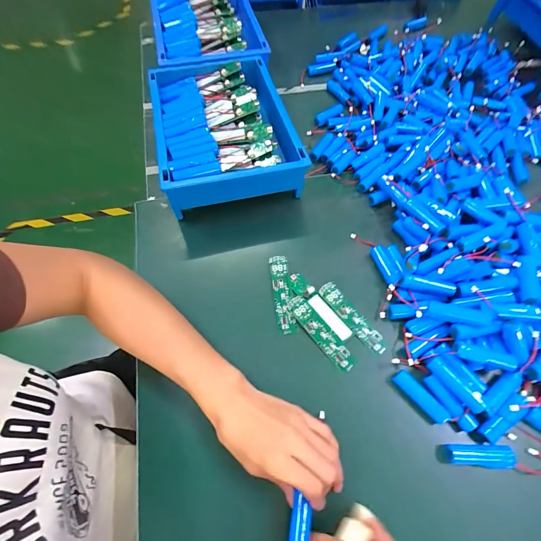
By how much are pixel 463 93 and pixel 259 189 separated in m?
0.53

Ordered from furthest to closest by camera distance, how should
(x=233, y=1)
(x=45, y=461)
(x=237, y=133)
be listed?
(x=233, y=1) → (x=237, y=133) → (x=45, y=461)

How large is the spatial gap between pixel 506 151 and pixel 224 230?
526 millimetres

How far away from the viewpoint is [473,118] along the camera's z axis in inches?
23.83

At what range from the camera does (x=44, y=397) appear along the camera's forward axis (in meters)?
0.25

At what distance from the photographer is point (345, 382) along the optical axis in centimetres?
37.5

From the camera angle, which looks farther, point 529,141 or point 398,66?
point 398,66

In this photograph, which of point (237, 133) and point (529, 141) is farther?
point (529, 141)

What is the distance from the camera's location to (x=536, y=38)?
2.417 ft

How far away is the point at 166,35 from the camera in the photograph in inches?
22.76

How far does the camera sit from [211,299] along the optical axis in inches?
17.11

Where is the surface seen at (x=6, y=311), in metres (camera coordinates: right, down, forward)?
(-0.241, 0.037, 0.274)

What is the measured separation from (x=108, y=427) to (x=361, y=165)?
560mm

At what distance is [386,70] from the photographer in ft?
2.13

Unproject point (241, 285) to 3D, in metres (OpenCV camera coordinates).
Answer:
(-0.043, 0.022, 0.436)

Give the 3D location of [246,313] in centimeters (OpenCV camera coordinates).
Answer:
(-3.3, 6.0, 41.7)

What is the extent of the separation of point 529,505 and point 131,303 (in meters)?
0.51

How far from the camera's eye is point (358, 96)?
0.64 m

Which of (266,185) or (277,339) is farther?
(266,185)

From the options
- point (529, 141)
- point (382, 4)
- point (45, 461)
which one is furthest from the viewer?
point (382, 4)

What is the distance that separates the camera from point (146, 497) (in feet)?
1.07

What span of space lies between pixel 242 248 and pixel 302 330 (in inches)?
6.12

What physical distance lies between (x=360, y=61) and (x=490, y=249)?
1.732ft
